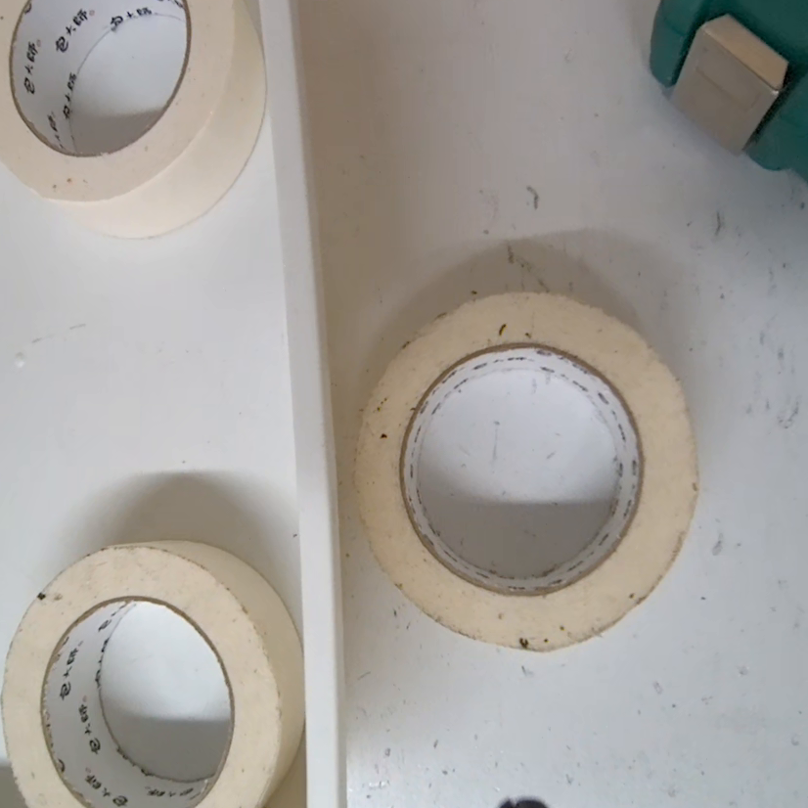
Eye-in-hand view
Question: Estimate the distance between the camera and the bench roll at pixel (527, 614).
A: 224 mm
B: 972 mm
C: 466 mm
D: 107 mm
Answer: A

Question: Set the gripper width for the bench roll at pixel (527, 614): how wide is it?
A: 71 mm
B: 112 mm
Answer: B

